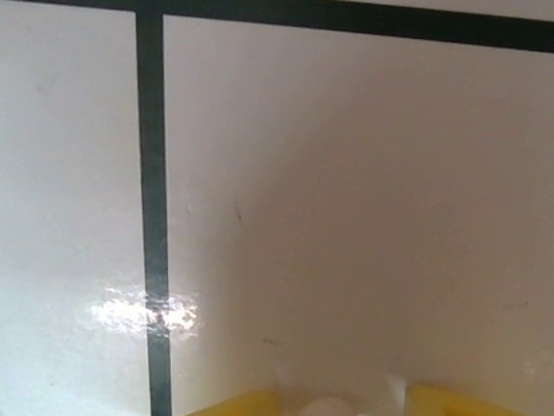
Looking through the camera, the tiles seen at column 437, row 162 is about 75 mm away.
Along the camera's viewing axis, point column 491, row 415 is 73 mm out.
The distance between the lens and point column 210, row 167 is 81 mm.
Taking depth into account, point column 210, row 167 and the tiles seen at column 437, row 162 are 33 mm apart.
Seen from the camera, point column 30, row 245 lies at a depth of 91 mm.
